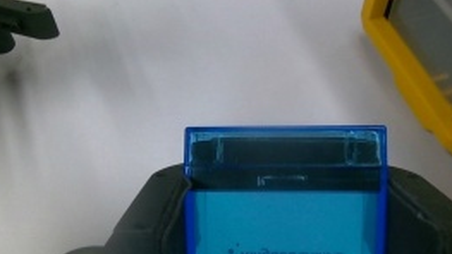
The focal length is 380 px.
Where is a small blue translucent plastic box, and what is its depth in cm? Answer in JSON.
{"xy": [286, 199], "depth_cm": 8.4}
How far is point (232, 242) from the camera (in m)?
0.087
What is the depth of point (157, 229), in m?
0.069
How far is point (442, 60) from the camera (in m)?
0.284
